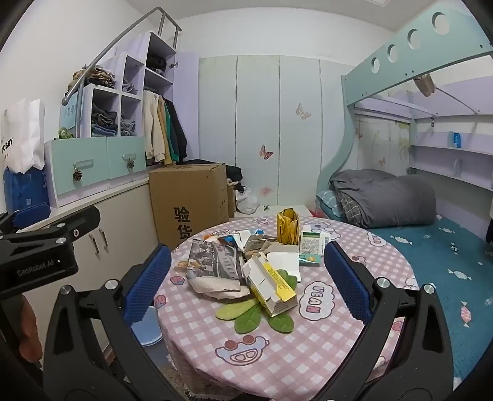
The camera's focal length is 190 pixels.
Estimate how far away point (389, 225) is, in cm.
102.3
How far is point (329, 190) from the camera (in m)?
1.623
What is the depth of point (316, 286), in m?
0.298
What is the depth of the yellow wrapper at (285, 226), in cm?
42.5
